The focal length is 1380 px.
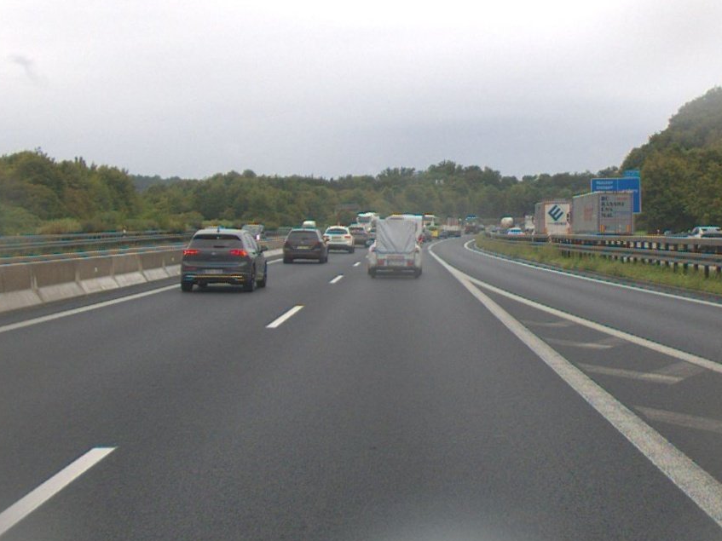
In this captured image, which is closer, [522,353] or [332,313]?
[522,353]

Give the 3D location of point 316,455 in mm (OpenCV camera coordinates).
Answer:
(-300, 1207, 9528)

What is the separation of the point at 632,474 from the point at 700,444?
4.77ft

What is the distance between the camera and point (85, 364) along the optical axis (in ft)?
51.1

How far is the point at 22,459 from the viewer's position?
9264mm

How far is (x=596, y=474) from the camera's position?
868cm

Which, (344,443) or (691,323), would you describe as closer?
(344,443)

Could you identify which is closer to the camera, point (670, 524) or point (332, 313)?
point (670, 524)

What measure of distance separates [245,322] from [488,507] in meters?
15.0

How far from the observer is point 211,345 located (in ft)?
59.5

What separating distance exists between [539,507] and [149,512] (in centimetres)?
214

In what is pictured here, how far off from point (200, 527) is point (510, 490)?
2.01 meters

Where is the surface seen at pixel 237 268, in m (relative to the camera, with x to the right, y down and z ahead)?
(-2.85, -0.05, 32.08)

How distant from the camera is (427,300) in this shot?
29.9 m

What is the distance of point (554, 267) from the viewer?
55916 millimetres

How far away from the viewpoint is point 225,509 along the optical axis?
25.2 ft

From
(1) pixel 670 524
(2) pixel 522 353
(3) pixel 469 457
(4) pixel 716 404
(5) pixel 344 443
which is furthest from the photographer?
(2) pixel 522 353

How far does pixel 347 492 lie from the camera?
8158mm

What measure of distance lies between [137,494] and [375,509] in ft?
4.76

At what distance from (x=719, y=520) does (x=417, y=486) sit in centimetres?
185

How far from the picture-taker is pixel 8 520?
24.2ft

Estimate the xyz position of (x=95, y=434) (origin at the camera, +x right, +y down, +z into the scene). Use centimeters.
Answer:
(-196, 116, 1037)

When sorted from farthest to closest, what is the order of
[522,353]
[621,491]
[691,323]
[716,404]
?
1. [691,323]
2. [522,353]
3. [716,404]
4. [621,491]
